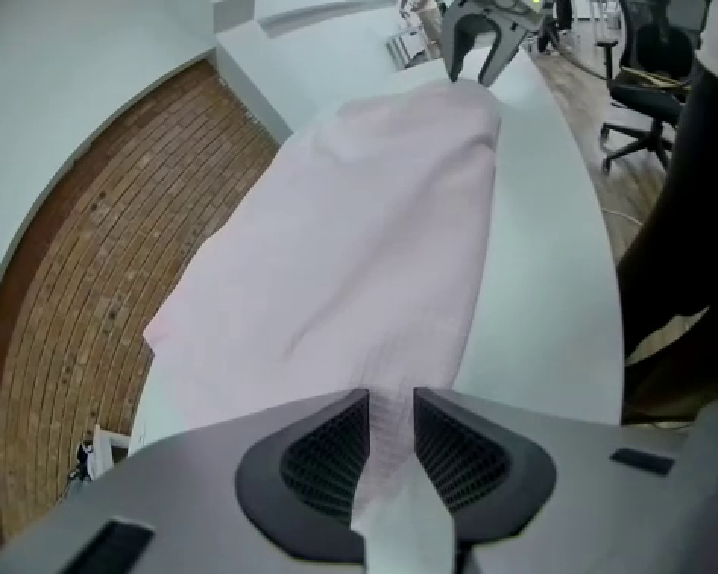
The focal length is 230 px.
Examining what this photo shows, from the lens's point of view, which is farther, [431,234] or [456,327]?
[431,234]

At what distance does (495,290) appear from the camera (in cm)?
11.6

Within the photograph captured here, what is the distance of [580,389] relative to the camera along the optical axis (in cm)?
7.0

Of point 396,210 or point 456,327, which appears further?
point 396,210

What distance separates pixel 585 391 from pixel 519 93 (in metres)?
0.332

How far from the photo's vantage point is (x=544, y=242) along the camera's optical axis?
10.8 centimetres

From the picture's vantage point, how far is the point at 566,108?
3.360 feet

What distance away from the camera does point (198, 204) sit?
1.175 metres

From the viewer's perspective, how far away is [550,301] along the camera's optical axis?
9.3 cm

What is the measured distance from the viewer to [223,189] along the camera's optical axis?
1.292m

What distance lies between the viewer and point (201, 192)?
1.181 meters

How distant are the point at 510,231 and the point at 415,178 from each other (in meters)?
0.085

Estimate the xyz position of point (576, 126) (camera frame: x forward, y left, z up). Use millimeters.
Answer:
(928, -1427, 1091)

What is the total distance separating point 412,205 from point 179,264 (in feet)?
4.645

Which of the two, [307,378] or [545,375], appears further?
[307,378]

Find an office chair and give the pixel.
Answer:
[655,37]

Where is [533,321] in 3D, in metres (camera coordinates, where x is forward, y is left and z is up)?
(0.095, -0.087, -0.018)

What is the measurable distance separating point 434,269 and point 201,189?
5.076ft
